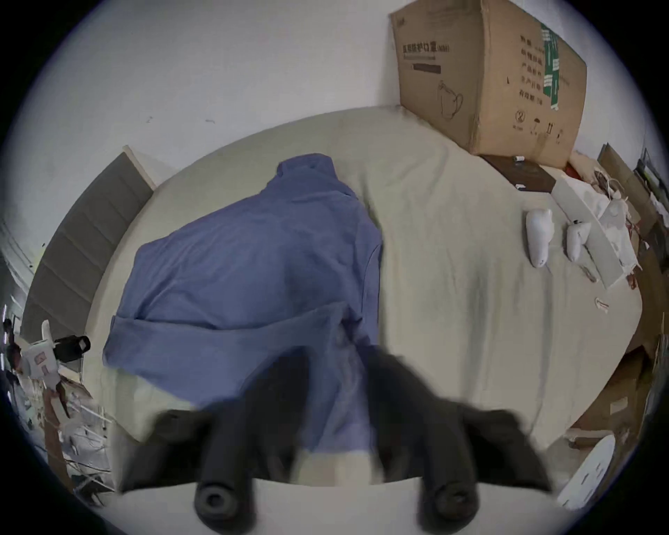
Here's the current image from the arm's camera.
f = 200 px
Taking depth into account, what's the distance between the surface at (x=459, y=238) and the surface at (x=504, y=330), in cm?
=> My estimate is 14.2 cm.
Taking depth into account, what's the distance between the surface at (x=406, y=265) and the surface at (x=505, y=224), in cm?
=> My estimate is 21.0 cm.
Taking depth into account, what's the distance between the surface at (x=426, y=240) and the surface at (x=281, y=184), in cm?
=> My estimate is 28.0 cm.
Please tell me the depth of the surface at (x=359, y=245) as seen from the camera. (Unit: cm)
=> Roughly 25.5 cm.
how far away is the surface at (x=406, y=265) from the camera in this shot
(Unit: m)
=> Roughly 0.240 m.
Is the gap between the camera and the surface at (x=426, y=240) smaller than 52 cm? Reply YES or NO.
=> YES
